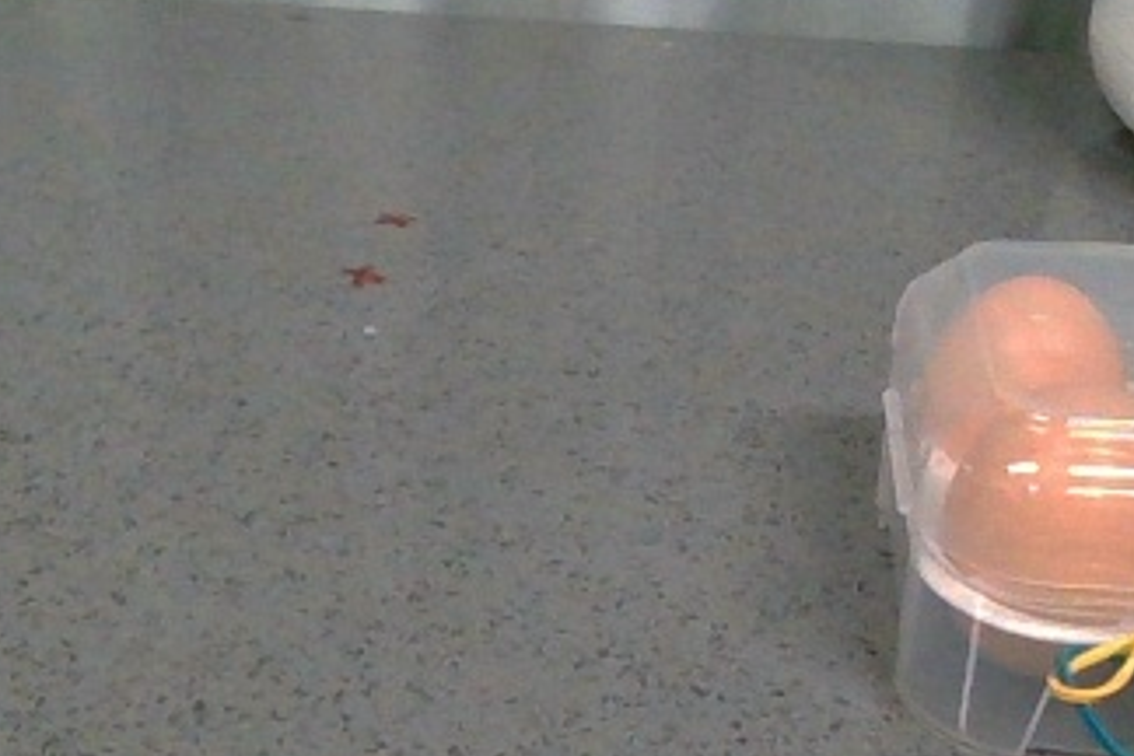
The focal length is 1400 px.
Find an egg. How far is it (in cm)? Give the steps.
Location: (1030, 341)
Edges: (921, 395), (1104, 316)
Size in pixels = sqrt((1104 - 921)^2 + (395 - 316)^2) = 199 px
Physical size: about 4.1 cm
Distance = focal length * physical size / size in pixels = 1400 * 4.1 / 199 = 28.8 cm
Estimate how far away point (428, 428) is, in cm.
34.6
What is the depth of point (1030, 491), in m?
0.232
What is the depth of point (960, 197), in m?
0.510
